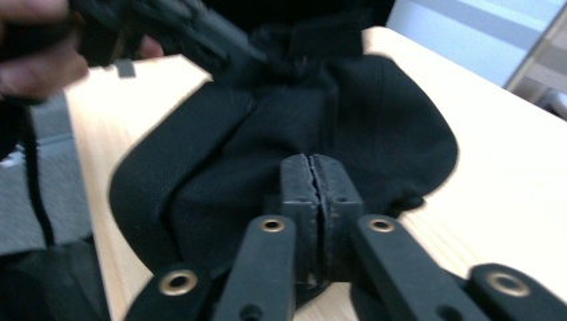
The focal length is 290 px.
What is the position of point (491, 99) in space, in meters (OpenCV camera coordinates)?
(0.320, -0.093, 0.442)

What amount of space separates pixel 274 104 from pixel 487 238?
0.789 feet

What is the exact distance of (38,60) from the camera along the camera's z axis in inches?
6.05

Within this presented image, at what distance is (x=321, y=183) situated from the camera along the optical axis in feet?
0.294

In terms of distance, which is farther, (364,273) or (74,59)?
(74,59)

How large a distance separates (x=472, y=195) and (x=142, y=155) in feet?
1.011

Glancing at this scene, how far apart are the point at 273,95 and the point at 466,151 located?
11.70 inches

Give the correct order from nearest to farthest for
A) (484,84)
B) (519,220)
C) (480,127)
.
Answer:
1. (519,220)
2. (480,127)
3. (484,84)

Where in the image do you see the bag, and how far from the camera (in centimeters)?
(221, 161), 12.2 centimeters

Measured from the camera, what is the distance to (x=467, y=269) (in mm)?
234

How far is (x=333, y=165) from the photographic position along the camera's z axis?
0.333 ft

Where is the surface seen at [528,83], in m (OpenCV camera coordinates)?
(1.044, -0.325, 1.225)

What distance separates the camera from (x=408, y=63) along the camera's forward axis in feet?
1.645

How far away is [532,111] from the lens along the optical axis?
0.433 m

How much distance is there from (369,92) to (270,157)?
0.264 feet

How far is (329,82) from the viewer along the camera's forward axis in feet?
0.526

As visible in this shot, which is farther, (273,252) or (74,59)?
(74,59)

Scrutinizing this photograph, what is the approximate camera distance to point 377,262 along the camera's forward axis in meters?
0.059
